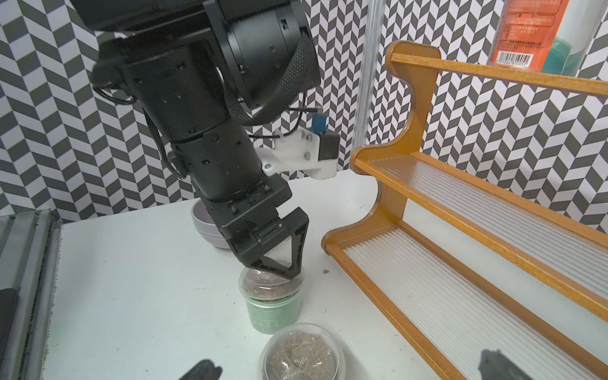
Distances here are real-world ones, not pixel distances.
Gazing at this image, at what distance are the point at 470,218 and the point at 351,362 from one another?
0.668ft

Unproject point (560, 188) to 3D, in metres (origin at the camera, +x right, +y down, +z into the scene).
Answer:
(0.470, -0.005, 0.439)

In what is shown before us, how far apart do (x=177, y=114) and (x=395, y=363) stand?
0.318 metres

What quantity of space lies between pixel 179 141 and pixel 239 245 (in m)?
0.090

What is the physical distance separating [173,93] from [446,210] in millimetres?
264

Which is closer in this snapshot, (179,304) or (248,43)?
(248,43)

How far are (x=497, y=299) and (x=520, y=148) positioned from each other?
0.300 metres

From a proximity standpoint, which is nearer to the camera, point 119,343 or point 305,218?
point 305,218

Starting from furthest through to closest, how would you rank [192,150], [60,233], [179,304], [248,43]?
[60,233], [179,304], [192,150], [248,43]

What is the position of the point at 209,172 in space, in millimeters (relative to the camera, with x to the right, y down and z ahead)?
(-74, -12, 226)

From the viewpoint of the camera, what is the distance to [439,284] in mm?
388

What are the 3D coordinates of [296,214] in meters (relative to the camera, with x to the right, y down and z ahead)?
(-0.005, 0.024, 0.261)

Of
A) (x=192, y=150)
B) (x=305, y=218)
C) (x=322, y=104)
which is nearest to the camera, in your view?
(x=192, y=150)

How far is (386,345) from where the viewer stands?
0.307 m

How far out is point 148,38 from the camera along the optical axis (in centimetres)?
19.1

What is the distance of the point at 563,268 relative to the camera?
0.207 metres

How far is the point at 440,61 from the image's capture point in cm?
30.6

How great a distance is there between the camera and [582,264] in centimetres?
21.3

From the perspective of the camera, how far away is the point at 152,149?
23.66 inches

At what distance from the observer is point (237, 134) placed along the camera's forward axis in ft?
0.751

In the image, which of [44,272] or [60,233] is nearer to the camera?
[44,272]

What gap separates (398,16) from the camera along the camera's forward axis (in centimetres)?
68.9

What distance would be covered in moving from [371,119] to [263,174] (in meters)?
0.655
